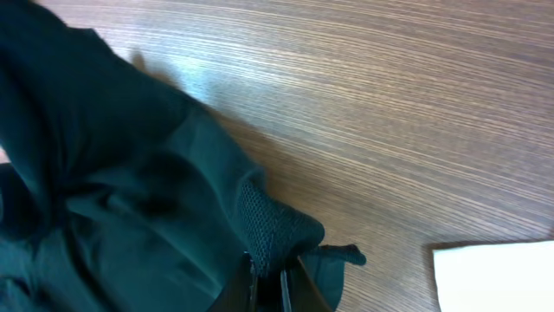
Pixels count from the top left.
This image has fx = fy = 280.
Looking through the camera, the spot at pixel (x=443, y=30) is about 26 cm away.
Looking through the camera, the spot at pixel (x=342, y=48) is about 29 cm away.
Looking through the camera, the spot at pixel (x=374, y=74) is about 27 cm away.
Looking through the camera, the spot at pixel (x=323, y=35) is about 29 cm away.
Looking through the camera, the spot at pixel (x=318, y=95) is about 29 cm away.
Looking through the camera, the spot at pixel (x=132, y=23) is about 39 cm away.
